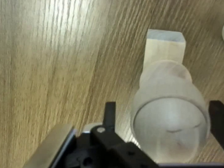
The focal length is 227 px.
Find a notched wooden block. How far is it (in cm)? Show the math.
Location: (165, 48)
Edge pixels: (145, 48), (184, 52)
Span in pixels = sqrt((184 - 145)**2 + (52 - 48)**2) = 39 px
Physical span ~ 3.0 cm
Depth = focal length * physical span / span in pixels = 227 * 3.0 / 39 = 17.5 cm
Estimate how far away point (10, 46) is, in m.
0.22
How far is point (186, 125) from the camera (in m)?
0.12
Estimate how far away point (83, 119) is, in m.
0.25
